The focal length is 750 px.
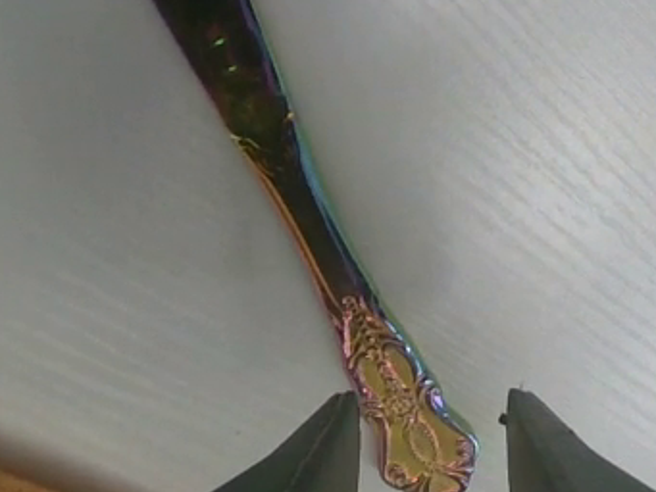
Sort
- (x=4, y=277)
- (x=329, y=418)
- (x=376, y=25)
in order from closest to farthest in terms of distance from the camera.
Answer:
(x=329, y=418) < (x=376, y=25) < (x=4, y=277)

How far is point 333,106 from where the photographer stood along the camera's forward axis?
0.513ft

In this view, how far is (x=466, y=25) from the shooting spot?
0.492ft

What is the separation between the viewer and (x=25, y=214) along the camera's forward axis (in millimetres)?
165

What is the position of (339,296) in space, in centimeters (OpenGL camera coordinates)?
(0.3, -1.2, -17.2)

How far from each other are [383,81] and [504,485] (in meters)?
0.11

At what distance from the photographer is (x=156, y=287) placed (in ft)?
0.56

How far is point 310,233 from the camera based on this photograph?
16.6 centimetres

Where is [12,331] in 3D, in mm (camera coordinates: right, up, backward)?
(-69, -19, -176)

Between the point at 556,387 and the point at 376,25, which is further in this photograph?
the point at 556,387

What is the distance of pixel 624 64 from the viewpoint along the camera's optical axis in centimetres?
15.2

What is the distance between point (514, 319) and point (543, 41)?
0.06 metres

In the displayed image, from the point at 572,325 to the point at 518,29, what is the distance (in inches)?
2.78

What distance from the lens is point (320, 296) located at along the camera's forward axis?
17.2 centimetres

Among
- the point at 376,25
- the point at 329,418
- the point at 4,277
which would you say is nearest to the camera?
the point at 329,418

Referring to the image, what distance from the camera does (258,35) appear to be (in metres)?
0.15

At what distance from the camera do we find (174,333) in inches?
6.94

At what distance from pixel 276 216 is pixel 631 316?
8.8 cm

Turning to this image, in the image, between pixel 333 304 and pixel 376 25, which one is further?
pixel 333 304

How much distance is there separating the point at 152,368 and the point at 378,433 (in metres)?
0.06

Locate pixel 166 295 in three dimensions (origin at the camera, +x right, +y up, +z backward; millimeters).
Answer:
(-35, -11, -173)
